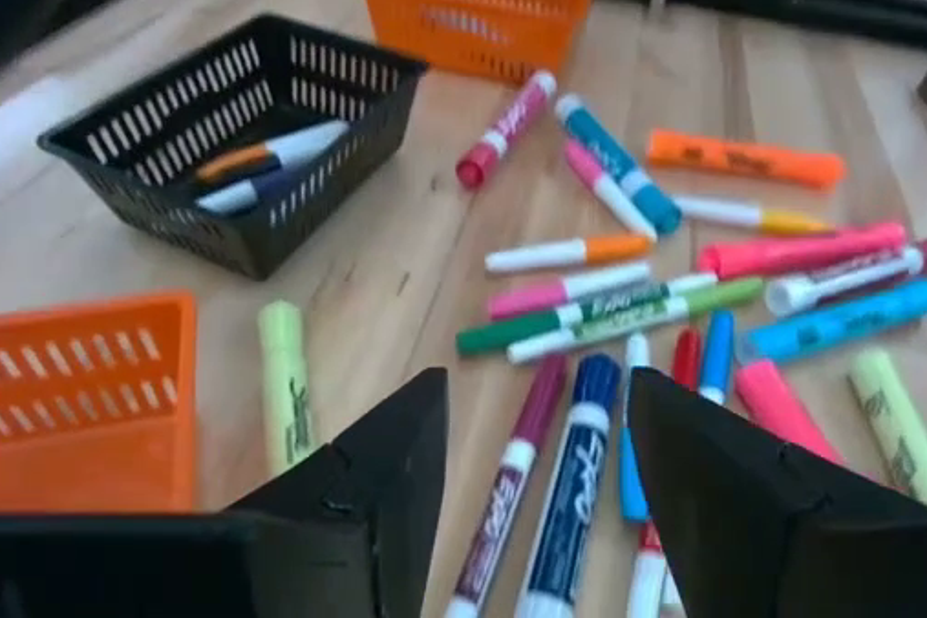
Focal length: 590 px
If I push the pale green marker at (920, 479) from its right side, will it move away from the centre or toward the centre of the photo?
toward the centre
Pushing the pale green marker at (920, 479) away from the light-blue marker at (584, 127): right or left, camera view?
right
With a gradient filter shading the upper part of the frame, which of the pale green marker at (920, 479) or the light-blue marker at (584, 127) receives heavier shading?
the light-blue marker
